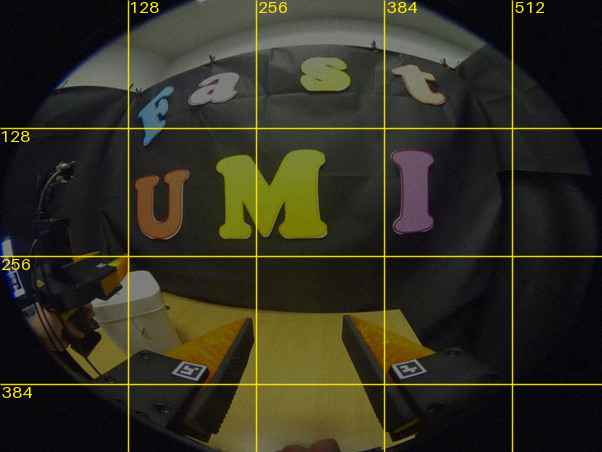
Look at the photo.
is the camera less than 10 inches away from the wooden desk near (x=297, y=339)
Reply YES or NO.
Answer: NO
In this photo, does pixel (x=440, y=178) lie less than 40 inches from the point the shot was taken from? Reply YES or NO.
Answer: YES
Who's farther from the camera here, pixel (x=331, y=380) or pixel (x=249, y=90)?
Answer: pixel (x=249, y=90)
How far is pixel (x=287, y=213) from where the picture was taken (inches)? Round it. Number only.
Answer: 23
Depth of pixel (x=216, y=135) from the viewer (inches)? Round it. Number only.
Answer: 24
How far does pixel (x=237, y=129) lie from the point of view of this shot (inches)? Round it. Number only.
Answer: 23
